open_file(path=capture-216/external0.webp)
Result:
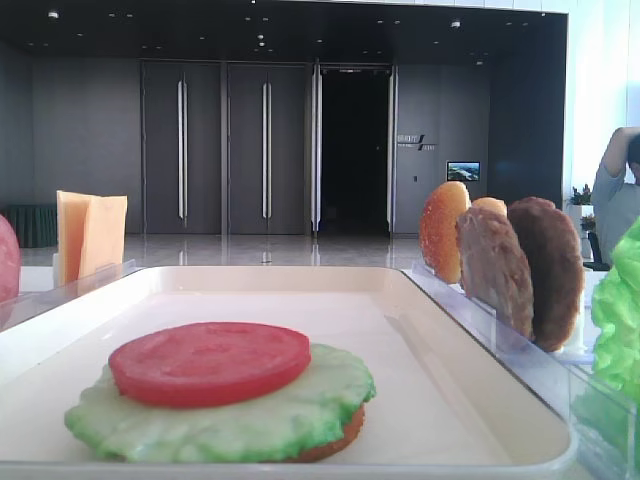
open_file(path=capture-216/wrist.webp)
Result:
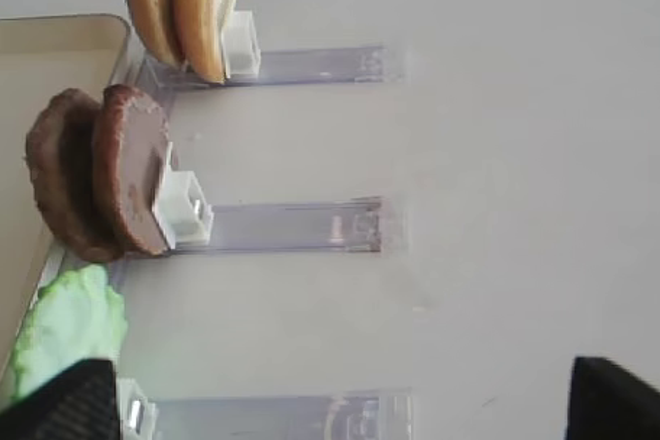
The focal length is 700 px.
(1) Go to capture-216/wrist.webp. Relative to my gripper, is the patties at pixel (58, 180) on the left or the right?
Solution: left
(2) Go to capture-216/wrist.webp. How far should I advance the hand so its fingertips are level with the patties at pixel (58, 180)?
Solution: 234mm
